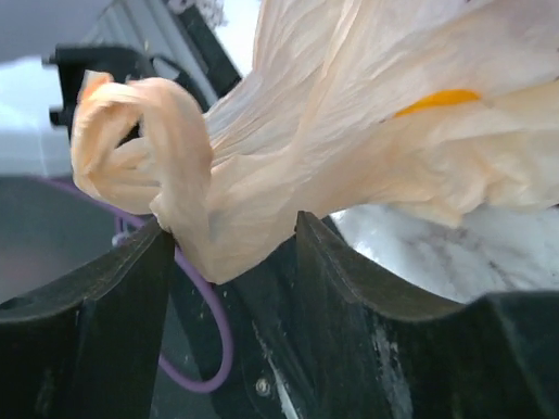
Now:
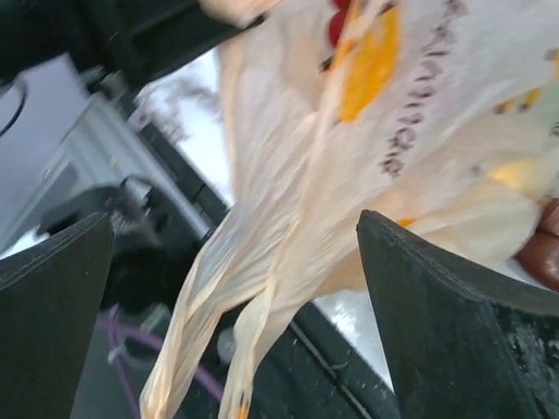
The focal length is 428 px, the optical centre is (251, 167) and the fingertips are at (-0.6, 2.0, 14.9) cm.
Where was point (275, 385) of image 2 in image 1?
[272, 297]
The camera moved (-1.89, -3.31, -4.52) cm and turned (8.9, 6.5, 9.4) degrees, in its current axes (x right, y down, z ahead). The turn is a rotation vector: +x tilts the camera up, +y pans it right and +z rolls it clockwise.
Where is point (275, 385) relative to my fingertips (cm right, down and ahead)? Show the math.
Match in image 1: (272, 297)
Lens distortion: small
With the camera's turn undone = (272, 297) rotated by (-8.9, -6.5, -9.4) degrees = (251, 372)
Shift in x = 251 - 275 = -24 px
Pixels from centre = 251 - 251 = 0 px
Depth = (focal length * move right - pixels from centre * move ahead) / shift = (428 * (-1.89) - 0 * (-4.52)) / (-24) = (-808.92 - 0) / (-24) = -808.92 / (-24) = 33.7 cm
Right of the camera ~ 1.9 cm
Down from the camera ~ 17.4 cm
From the fingertips = (right, down, depth) - fingertips = (1.9, 17.4, 33.7) - (-0.6, 2.0, 14.9) = (2.5, 15.4, 18.8) cm
Between the fingers? no
